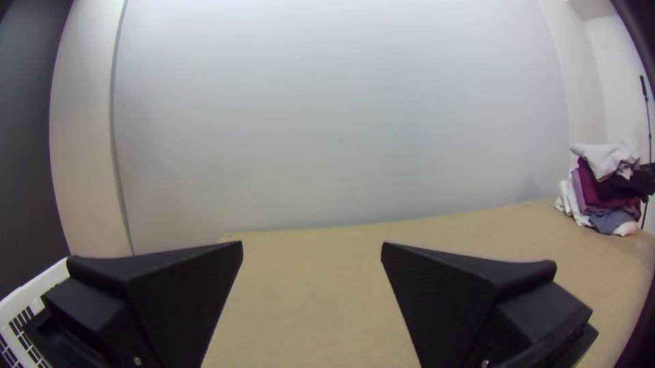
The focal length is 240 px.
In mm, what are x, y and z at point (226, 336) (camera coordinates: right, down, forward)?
(-96, 170, 218)

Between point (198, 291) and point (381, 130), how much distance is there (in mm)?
565

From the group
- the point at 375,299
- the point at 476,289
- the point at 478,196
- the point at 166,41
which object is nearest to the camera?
the point at 476,289

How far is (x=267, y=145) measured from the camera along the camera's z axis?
562 millimetres

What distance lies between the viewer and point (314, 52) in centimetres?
51.9

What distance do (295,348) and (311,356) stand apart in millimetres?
20

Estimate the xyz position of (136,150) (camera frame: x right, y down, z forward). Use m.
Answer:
(-0.520, -0.112, 0.553)

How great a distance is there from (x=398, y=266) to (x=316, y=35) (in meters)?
0.598

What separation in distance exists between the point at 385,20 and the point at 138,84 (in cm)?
73.6

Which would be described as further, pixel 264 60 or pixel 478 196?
pixel 478 196

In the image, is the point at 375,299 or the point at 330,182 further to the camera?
the point at 330,182

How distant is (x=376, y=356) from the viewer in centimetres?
18.2

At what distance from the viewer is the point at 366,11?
1.631 feet

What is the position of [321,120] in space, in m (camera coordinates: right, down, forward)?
(0.024, -0.163, 0.553)

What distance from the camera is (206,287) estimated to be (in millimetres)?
73

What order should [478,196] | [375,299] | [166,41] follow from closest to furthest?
1. [375,299]
2. [166,41]
3. [478,196]

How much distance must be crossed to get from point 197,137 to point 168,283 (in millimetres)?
583

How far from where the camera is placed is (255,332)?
9.01 inches

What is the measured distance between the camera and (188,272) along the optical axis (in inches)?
2.51

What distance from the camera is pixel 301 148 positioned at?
56.5 centimetres

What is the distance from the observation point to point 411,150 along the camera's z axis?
57.1 cm

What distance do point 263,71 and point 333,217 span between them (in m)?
0.411
